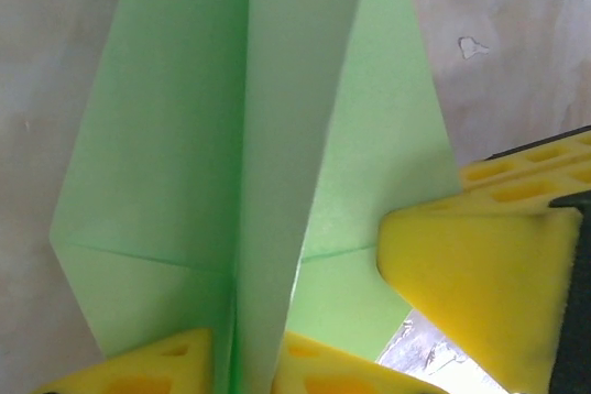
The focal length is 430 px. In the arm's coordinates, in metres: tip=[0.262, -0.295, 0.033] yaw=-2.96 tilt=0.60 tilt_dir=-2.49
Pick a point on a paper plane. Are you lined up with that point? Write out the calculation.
Paper plane: at (178, 144)
Where the gripper would land if lowered straight down: (229, 340)
Gap right in the image ≈ -0.009 m
Gap up in the image ≈ 0.043 m
Image right, in the arm's axes = (cos(yaw), sin(yaw)) = (cos(-2.96), sin(-2.96)) = (-0.984, -0.181)
Image up, in the arm's axes = (-sin(yaw), cos(yaw)) = (0.181, -0.984)
Move = gap right × image right + gap up × image up = -0.009 × (-0.984, -0.181) + 0.043 × (0.181, -0.984) = (0.017, -0.041) m
New position = tip + move = (0.262, -0.295) + (0.017, -0.041) = (0.279, -0.336) m
Length of the move = √(0.017² + (-0.041)²) = 0.044 m
Lined up (within 0.02 m)? 0.044 ≥ 0.02, so no
